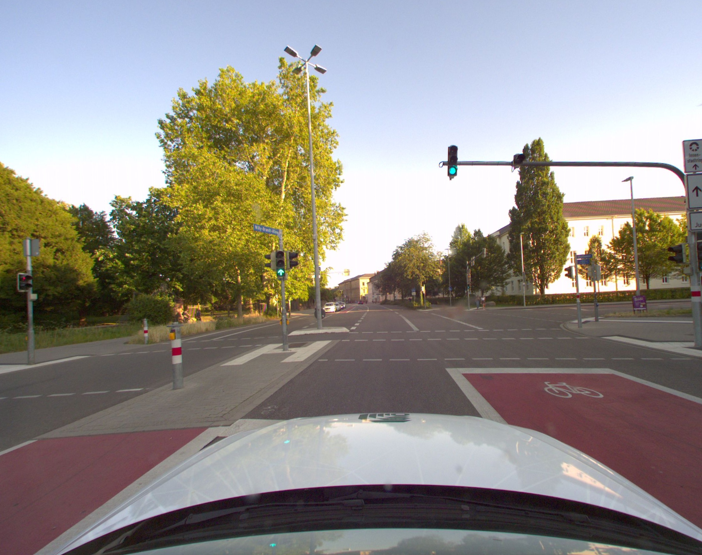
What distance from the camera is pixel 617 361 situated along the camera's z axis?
673 centimetres

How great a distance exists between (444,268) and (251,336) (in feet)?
110

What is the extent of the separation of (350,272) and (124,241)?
2883cm

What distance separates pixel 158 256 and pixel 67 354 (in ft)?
112

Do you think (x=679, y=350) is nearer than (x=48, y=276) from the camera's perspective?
Yes

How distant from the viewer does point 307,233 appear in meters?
45.2

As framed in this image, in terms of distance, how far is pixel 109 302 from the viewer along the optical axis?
49163mm

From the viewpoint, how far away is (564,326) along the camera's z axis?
14.8 meters

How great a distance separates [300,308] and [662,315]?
2313 inches

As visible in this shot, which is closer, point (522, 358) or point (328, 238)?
point (522, 358)

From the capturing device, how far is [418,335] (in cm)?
1297

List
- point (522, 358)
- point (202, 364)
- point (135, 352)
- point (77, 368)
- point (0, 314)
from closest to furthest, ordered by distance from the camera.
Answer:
point (522, 358) → point (202, 364) → point (77, 368) → point (135, 352) → point (0, 314)

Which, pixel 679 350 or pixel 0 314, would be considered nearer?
pixel 679 350

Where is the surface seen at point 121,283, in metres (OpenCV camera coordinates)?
(-29.02, 0.83, 43.02)

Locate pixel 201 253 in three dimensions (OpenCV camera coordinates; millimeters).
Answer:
(-11231, -1721, 25111)

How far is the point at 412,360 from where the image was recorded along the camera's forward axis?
302 inches

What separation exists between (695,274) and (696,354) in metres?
13.2

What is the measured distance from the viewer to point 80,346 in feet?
56.4

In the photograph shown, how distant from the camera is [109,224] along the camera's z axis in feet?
168

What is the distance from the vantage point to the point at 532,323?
16.7 metres

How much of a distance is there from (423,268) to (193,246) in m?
28.2

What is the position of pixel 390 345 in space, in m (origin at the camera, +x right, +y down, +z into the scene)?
(1.37, 2.25, 10.18)

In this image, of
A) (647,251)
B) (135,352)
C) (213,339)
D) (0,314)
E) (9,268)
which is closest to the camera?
(135,352)
